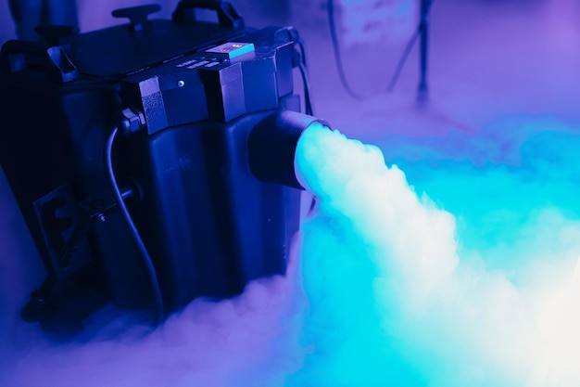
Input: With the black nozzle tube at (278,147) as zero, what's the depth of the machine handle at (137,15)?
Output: The extra depth of the machine handle at (137,15) over the black nozzle tube at (278,147) is 0.22 meters.
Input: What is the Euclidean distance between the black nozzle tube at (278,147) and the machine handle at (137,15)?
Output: In the real scene, the black nozzle tube at (278,147) and the machine handle at (137,15) are separated by 0.45 meters, point to point.
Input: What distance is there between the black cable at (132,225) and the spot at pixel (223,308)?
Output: The distance from the black cable at (132,225) to the spot at pixel (223,308) is 0.28 meters.
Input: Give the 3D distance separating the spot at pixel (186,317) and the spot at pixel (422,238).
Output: Taking depth into account, the spot at pixel (186,317) and the spot at pixel (422,238) are 0.47 meters apart.
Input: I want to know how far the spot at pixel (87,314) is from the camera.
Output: Judging by eye, the spot at pixel (87,314) is 1.56 meters from the camera.
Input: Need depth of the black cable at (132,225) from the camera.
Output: The depth of the black cable at (132,225) is 1.39 meters.
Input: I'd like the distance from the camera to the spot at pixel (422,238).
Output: The estimated depth of the spot at pixel (422,238) from the camera is 1.45 meters.
